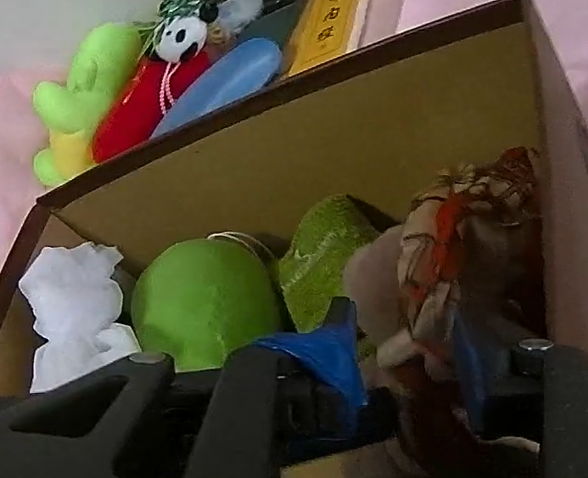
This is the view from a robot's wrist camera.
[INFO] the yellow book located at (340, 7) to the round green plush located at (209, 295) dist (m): 0.306
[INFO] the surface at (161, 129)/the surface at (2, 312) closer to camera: surface at (2, 312)
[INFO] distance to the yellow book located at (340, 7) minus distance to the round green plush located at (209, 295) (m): 0.203
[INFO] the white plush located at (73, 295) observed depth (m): 0.286
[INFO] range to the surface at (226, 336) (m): 0.282
